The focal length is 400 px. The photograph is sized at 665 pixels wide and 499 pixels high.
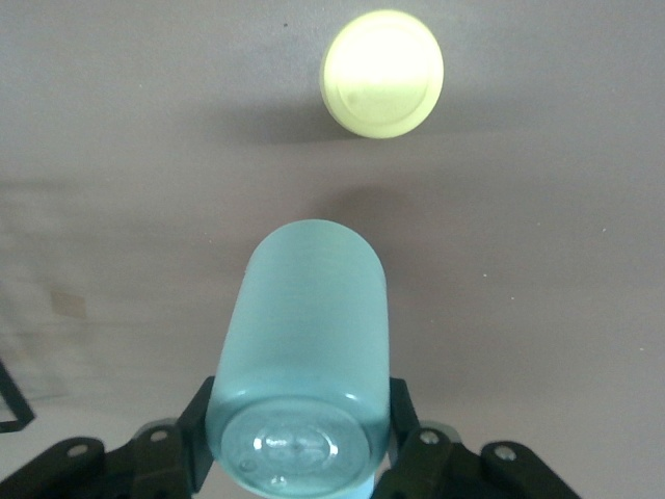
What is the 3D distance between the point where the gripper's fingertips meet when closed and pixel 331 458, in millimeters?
42

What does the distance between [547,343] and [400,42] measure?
0.276 metres

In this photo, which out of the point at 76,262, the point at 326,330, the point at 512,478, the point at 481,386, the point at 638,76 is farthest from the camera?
the point at 481,386

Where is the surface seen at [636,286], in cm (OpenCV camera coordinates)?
(23.6, 2.8, 31.2)

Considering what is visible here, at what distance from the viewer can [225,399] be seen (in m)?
0.118

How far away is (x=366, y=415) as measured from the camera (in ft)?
0.386

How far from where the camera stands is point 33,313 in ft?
1.144

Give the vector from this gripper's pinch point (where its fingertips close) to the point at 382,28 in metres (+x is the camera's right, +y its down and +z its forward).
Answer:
(0.032, -0.159, 0.014)

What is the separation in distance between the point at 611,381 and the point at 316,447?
339 millimetres

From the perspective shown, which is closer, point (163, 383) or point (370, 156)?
point (370, 156)

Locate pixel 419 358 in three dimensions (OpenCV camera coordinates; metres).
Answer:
(0.073, 0.093, 0.348)

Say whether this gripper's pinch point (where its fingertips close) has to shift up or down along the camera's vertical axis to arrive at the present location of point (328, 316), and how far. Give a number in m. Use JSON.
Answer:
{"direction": "up", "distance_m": 0.037}

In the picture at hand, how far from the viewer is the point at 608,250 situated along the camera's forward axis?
0.301 meters

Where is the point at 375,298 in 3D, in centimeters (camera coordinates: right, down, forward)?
(1.6, 1.9, 16.3)

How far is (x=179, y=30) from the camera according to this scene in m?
0.257

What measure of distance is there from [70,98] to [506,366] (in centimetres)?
39.8

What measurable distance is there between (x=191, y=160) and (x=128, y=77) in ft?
0.218

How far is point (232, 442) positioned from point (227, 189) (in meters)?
0.210

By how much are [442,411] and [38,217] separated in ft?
1.243

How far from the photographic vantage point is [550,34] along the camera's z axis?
248 mm

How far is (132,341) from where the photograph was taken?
35.6 centimetres

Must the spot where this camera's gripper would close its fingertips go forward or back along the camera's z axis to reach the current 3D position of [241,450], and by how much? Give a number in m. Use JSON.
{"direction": "back", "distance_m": 0.041}

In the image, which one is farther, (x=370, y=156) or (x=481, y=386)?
(x=481, y=386)

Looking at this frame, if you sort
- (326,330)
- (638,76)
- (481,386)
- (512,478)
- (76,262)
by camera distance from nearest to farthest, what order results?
(512,478)
(326,330)
(638,76)
(76,262)
(481,386)

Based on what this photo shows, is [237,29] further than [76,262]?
No

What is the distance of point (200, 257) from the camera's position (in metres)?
0.320

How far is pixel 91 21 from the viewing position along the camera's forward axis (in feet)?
0.842
